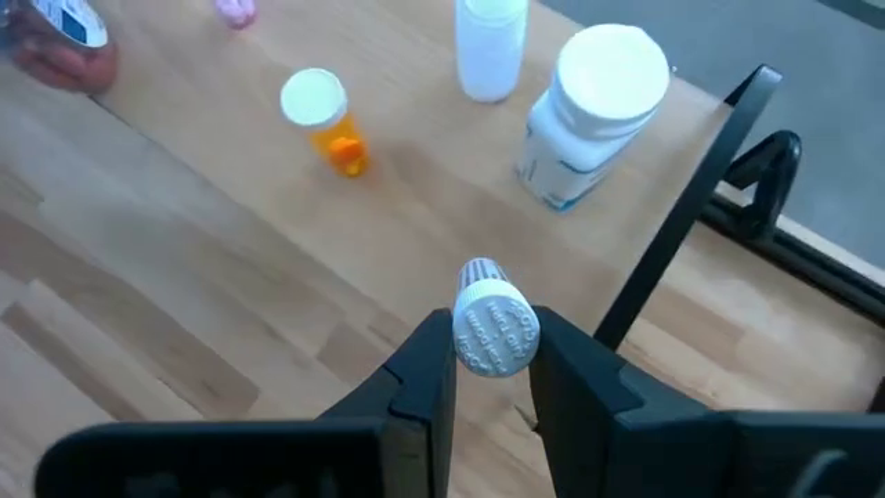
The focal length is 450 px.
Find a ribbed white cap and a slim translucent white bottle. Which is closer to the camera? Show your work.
Ribbed white cap: at (494, 328), depth ≈ 9.5 cm
Slim translucent white bottle: at (491, 49), depth ≈ 20.6 cm
Comparison: 9.5 < 20.6
Closer to the camera: ribbed white cap
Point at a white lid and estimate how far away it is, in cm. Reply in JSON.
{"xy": [595, 111], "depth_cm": 15.5}
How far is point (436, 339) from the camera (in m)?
0.09
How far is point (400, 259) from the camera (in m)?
0.23
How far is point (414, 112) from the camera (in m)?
0.25
